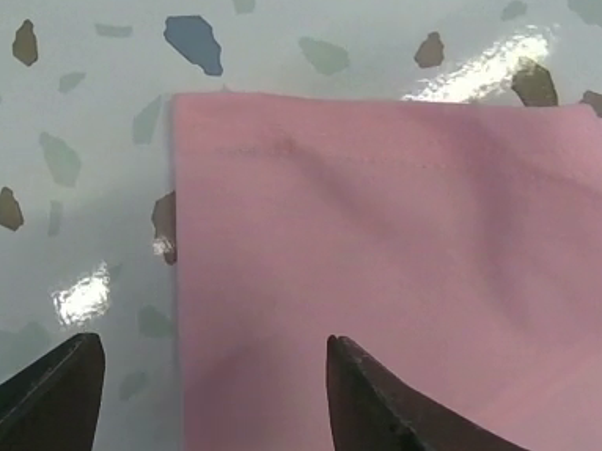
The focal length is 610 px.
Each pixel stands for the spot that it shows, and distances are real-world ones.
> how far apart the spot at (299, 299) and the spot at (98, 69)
The distance is about 0.090 m.
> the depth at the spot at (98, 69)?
The depth is 0.176 m.
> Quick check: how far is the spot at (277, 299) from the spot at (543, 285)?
Approximately 0.082 m.
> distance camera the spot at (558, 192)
Depth: 0.194 m.
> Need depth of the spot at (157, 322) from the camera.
Roughly 0.179 m from the viewpoint.
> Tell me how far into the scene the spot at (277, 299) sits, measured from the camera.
Maybe 0.184 m.
